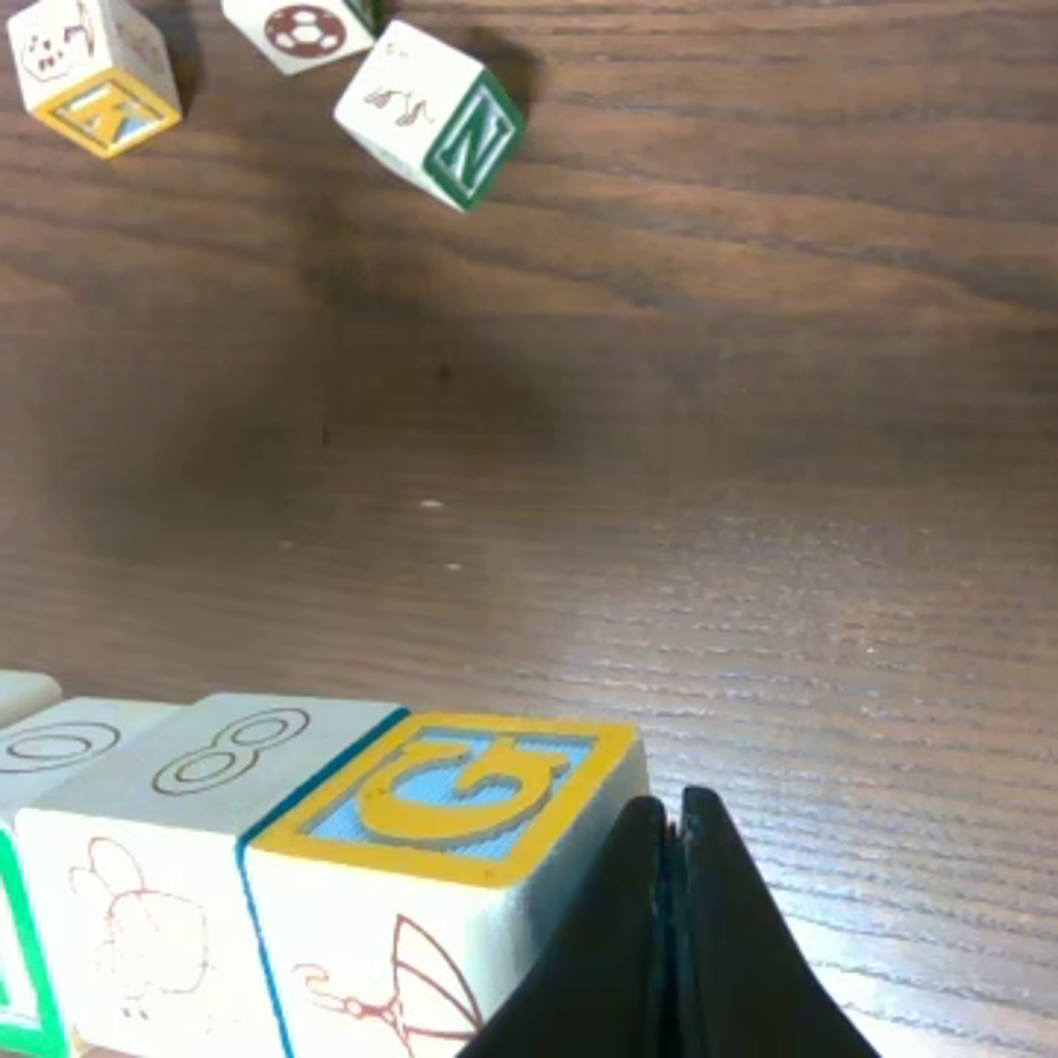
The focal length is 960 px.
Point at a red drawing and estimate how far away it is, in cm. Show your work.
Position in the image: (154, 950)
Edges: (91, 844), (182, 995)
Apparent size = sqrt((182 - 91)**2 + (995 - 844)**2) = 176 px
Actual size ~ 1.7 cm
Distance = focal length * actual size / apparent size = 960 * 1.7 / 176 = 9.3 cm
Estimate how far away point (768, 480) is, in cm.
23.1
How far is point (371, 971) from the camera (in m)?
0.08
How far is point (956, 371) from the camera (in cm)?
22.4
